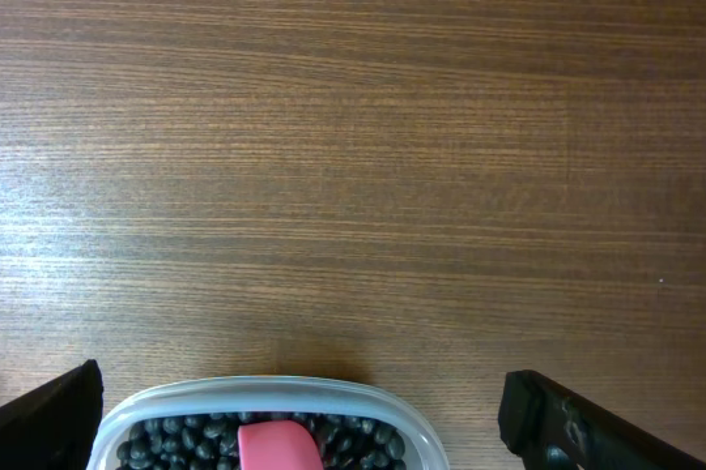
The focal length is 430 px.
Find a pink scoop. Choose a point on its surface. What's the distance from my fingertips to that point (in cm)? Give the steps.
Where the fingertips would meet: pixel (307, 389), depth ~ 9.5 cm
Pink scoop: pixel (279, 448), depth ~ 18.5 cm
Forward = object depth - fingertip depth = 18.5 - 9.5 = 9.0 cm
Right of the fingertips ~ -1.3 cm
Down from the fingertips ~ 5.9 cm
Distance = sqrt(forward**2 + right**2 + down**2) = sqrt(9.0**2 + (-1.3)**2 + 5.9**2) = 10.8 cm
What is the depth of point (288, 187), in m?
0.249
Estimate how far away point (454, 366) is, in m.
0.245
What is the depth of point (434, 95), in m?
0.246
